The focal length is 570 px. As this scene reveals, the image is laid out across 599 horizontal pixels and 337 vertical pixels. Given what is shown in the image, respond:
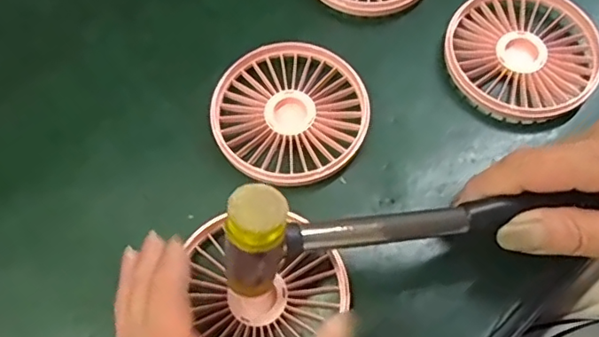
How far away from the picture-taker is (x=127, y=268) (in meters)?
0.264

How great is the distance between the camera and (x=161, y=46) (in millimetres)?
359

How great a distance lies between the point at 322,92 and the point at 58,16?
0.600 ft

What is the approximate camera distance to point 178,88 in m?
0.347

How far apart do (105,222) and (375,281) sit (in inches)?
5.92

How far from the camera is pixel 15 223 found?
12.45 inches

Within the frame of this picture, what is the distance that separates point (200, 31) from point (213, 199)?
0.115 m

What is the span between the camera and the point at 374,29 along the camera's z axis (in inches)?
14.31

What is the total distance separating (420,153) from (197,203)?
12.9 centimetres

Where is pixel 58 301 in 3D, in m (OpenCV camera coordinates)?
(-0.125, 0.069, 0.299)

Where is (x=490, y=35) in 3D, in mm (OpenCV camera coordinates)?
(116, -81, 346)

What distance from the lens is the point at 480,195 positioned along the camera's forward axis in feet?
0.885

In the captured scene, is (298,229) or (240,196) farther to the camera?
(298,229)

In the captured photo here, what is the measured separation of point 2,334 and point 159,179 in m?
0.110

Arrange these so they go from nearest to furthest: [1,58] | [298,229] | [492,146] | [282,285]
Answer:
[298,229] < [282,285] < [492,146] < [1,58]

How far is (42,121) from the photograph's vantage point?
0.343 metres

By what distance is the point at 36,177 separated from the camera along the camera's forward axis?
328 mm

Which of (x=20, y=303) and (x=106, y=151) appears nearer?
(x=20, y=303)

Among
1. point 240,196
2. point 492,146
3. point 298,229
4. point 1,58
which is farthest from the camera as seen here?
point 1,58

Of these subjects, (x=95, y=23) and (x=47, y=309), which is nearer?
(x=47, y=309)

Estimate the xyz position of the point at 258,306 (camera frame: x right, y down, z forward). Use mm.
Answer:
(-20, 68, 284)

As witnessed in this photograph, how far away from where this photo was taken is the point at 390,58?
0.352 metres

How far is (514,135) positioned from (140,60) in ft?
0.754
